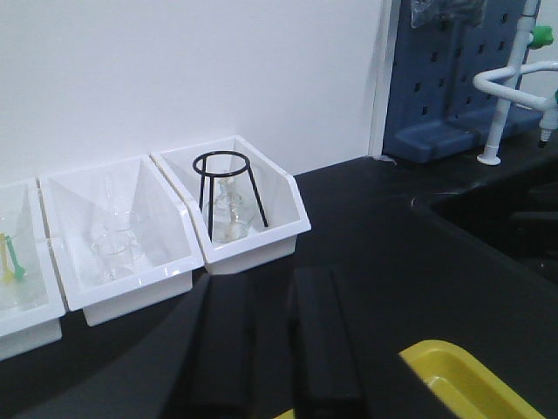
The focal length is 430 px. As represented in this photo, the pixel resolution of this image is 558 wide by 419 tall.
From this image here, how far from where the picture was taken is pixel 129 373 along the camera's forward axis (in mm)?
72

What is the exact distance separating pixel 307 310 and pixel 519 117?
1.06 metres

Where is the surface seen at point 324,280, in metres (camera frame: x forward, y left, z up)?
(0.103, -0.013, -0.022)

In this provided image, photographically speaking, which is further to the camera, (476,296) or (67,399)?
(476,296)

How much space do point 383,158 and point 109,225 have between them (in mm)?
557

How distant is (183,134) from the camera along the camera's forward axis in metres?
0.69

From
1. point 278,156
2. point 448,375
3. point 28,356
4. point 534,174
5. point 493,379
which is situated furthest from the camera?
point 534,174

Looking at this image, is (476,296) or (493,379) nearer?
(493,379)

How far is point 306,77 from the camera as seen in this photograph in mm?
764

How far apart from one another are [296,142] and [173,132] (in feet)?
0.81

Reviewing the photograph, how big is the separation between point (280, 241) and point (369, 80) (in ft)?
1.36

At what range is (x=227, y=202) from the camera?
636 mm

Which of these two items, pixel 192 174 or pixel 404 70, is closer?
pixel 192 174

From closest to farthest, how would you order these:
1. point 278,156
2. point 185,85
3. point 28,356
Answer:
point 28,356
point 185,85
point 278,156

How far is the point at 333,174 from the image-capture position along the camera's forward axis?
0.85m

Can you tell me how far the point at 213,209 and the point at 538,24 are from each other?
3.026 feet

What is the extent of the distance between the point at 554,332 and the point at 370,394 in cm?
55.4

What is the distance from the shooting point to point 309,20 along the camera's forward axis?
0.72m

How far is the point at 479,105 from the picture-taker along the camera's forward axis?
1003 mm

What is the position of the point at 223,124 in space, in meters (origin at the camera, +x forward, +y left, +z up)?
(0.722, 0.077, 0.111)

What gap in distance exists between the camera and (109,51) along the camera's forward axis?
584 millimetres

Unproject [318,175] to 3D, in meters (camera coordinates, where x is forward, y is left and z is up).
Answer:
(0.852, -0.098, 0.031)

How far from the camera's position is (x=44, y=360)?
47.2 centimetres
